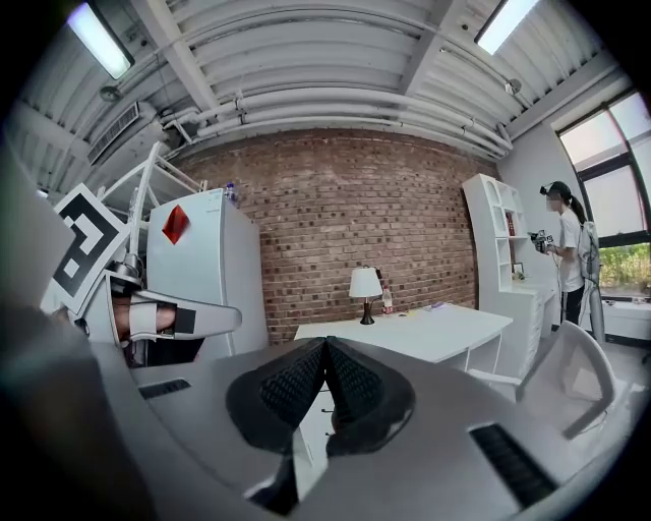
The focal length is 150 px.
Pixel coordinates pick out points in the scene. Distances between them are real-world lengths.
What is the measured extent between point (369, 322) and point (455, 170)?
194.1cm

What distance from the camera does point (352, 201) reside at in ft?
4.006

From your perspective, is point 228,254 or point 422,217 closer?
point 228,254

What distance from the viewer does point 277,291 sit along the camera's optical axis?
3.765ft

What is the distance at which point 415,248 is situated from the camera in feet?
4.040

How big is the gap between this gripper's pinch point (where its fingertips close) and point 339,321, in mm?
1138

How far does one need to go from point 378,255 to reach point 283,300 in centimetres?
83.8

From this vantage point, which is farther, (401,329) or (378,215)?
(378,215)

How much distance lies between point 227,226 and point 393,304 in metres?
1.270

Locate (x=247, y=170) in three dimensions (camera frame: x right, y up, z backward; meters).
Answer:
(-0.713, 0.827, -1.188)

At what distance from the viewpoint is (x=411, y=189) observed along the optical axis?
1.263 meters

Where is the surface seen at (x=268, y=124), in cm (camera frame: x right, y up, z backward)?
(-52.9, 124.4, -107.3)

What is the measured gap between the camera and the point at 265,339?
1.017 metres

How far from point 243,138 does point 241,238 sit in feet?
4.090

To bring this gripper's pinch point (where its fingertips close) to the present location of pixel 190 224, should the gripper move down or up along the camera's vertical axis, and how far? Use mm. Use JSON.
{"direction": "up", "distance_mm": 221}

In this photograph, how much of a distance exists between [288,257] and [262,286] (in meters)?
0.302

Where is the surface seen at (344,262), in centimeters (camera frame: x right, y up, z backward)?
(14.1, -0.5, -118.9)

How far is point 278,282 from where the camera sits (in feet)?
3.780

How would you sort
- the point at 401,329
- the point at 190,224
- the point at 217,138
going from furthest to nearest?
the point at 217,138, the point at 401,329, the point at 190,224

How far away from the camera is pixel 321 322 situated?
1153 millimetres

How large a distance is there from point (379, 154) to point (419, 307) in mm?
1480

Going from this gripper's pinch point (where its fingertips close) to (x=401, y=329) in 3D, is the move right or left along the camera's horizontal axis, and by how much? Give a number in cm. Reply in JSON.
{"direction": "right", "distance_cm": 43.4}

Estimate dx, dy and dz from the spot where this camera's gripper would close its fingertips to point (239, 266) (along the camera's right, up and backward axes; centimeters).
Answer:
(-45.2, 2.8, -64.5)

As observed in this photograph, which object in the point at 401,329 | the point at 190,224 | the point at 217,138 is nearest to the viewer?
the point at 190,224

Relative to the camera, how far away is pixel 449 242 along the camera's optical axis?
1258mm

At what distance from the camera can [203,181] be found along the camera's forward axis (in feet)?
3.497

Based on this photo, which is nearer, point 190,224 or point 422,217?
point 190,224
